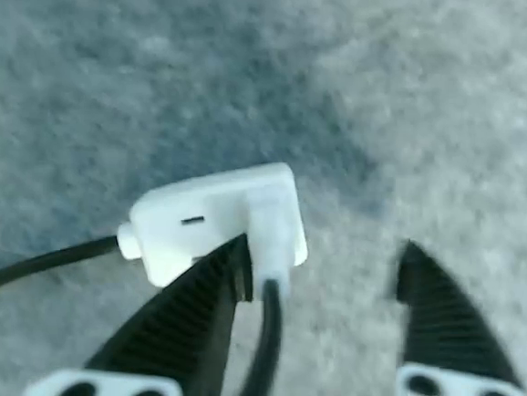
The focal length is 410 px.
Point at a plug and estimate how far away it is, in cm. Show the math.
Location: (182, 220)
Edges: (124, 257), (302, 225)
Span in pixels = sqrt((302 - 124)^2 + (257 - 225)^2) = 181 px
Actual span ≈ 5.9 cm
Depth = focal length * actual span / span in pixels = 410 * 5.9 / 181 = 13.4 cm
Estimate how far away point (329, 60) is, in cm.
12.9
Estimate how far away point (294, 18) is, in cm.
12.7
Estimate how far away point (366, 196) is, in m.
0.138
